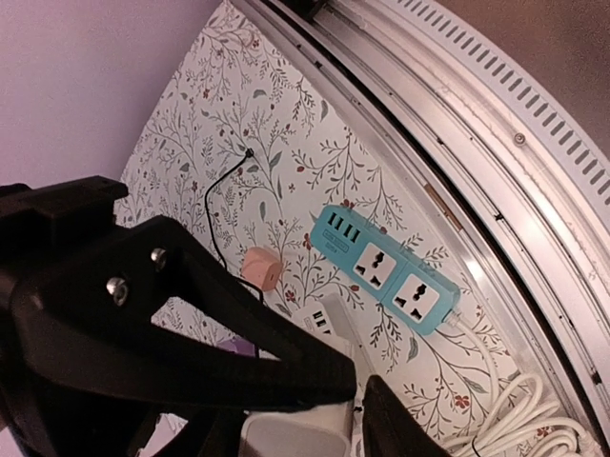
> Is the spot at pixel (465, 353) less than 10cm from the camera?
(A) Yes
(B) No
(B)
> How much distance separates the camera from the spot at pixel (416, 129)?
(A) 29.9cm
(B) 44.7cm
(A)
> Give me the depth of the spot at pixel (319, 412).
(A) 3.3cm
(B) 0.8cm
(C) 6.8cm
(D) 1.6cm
(C)
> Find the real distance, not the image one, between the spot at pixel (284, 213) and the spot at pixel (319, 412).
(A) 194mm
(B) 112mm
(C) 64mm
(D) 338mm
(D)
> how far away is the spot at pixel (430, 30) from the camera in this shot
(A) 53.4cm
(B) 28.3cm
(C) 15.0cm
(B)
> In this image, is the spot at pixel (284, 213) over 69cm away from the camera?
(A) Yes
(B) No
(B)
